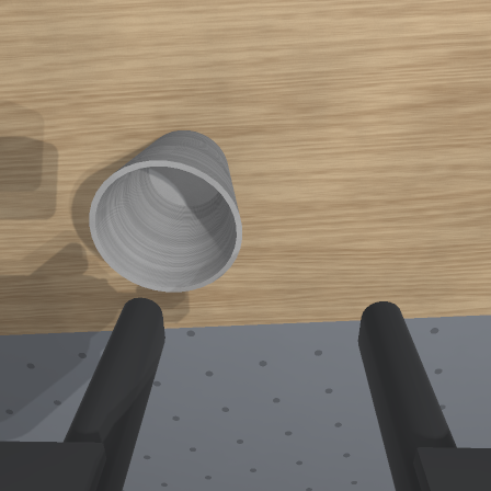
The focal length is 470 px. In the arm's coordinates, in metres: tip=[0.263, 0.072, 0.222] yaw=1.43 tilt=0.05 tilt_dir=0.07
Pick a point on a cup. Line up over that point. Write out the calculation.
Cup: at (169, 215)
Going straight down, the gripper lands at: (261, 139)
Gap right in the picture ≈ -0.060 m
Gap up in the picture ≈ -0.045 m
Picture right, in the arm's axes = (cos(yaw), sin(yaw)) = (cos(1.43), sin(1.43)) = (0.140, 0.990)
Picture up, in the arm's axes = (-sin(yaw), cos(yaw)) = (-0.990, 0.140)
Move = gap right × picture right + gap up × picture up = -0.060 × (0.140, 0.990) + (-0.045) × (-0.990, 0.140) = (0.036, -0.066) m
Target = tip + move = (0.263, 0.072) + (0.036, -0.066) = (0.299, 0.006) m
Length of the move = √(0.036² + (-0.066)²) = 0.075 m
Lined up to begin with (within 0.02 m)? 0.075 ≥ 0.02, so no
